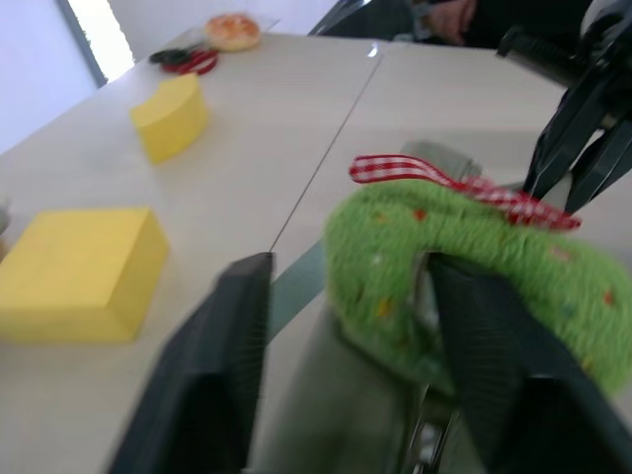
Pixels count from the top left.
(1) The plush seen at (384, 266) — depth in m?
Solution: 0.093
(2) Depth estimate for the spot at pixel (572, 313), please. Give it in m.
Solution: 0.084
(3) what is distance of the spot at pixel (64, 250) to the camera
Give it in m.
Solution: 0.280
(4) Say whether the spot at pixel (476, 446) is located less than 0.11 meters from the camera that shot this. Yes or no?
Solution: yes
(5) What distance separates the spot at pixel (607, 265) from the camera in m?
Solution: 0.089
(6) Where along the depth axis is the spot at pixel (105, 348), counting from the camera in m?
Solution: 0.279
(7) Distance between the plush seen at (384, 266) and the spot at pixel (476, 446) please
Give it in m.
Solution: 0.043
